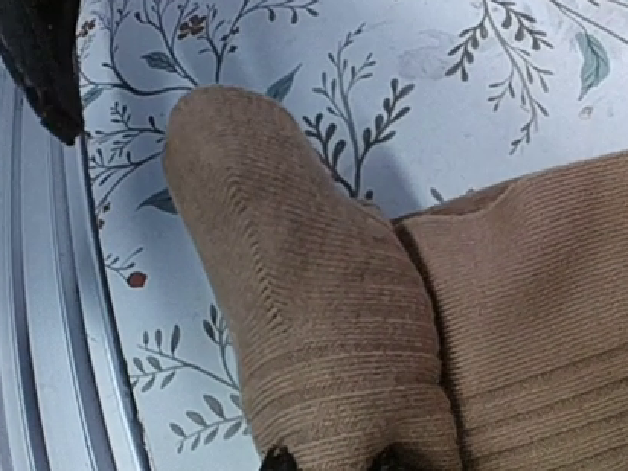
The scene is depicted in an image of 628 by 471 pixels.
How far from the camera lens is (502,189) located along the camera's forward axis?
0.378 ft

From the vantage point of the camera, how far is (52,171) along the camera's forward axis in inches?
8.36

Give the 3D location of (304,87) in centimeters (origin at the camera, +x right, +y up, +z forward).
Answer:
(-0.3, 5.0, 17.2)

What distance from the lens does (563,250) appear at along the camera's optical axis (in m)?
0.098

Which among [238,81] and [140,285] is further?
[238,81]

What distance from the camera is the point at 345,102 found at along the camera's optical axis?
16.2 centimetres

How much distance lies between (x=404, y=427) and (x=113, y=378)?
0.340 feet

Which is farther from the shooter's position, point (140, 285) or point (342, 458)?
point (140, 285)

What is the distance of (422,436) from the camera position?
0.086m

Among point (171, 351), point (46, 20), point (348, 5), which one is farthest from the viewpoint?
point (348, 5)

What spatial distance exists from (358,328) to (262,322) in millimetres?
17

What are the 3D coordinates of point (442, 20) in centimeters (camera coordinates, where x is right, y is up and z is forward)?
(4.4, 7.2, 16.2)

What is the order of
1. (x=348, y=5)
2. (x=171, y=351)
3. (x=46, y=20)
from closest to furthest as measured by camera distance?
1. (x=46, y=20)
2. (x=171, y=351)
3. (x=348, y=5)

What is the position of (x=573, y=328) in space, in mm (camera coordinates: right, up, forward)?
(51, -19, 93)

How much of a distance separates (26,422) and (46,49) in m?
0.132

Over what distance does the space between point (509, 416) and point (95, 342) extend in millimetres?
130

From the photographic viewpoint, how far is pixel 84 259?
0.588ft

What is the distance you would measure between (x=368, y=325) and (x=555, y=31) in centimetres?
11.7

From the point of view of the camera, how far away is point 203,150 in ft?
0.331

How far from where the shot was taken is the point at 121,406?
0.147m

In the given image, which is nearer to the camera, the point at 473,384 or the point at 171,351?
the point at 473,384

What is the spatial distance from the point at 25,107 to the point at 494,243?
0.258m

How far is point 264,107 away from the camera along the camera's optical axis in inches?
4.09
